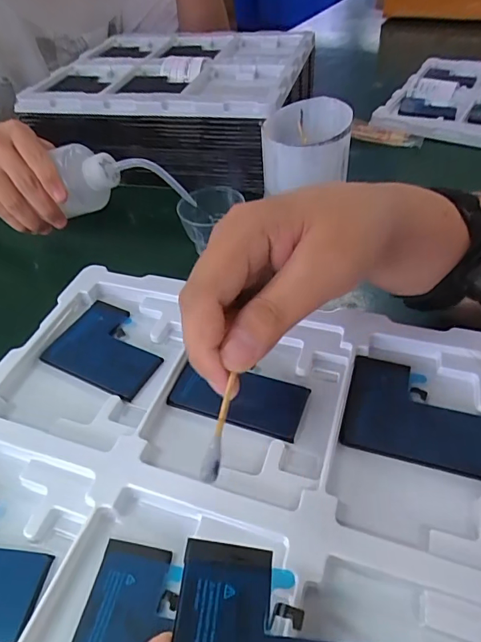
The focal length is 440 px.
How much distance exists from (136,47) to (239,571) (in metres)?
0.69

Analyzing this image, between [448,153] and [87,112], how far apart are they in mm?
442

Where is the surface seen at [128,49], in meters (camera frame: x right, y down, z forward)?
(-0.159, -0.384, 0.622)

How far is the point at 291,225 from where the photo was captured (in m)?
0.18

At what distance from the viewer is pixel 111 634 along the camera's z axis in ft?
0.59

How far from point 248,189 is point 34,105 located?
26.0 cm

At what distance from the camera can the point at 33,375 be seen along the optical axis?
0.934 ft

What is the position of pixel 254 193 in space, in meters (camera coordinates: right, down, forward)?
(0.017, -0.153, 0.528)

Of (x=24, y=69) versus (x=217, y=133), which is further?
(x=24, y=69)

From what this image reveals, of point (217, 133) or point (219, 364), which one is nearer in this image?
point (219, 364)

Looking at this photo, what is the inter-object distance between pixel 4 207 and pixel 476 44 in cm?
99.8

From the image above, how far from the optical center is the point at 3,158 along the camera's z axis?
39.3 centimetres

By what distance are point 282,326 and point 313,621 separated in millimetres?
121

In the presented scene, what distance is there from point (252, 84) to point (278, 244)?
44.9 cm

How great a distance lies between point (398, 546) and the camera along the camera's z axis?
0.19 m

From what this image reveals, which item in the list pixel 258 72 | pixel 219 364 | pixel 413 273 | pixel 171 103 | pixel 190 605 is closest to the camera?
pixel 190 605

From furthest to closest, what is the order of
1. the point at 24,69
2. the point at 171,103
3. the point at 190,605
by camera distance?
the point at 24,69
the point at 171,103
the point at 190,605

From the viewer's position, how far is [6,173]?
0.40 meters

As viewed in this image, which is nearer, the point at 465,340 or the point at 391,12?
the point at 465,340

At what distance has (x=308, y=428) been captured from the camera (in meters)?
0.24

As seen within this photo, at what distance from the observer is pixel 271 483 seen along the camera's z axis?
215mm

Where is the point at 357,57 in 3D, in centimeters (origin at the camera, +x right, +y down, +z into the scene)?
(24.4, -54.8, 91.1)

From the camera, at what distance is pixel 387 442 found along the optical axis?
228 millimetres
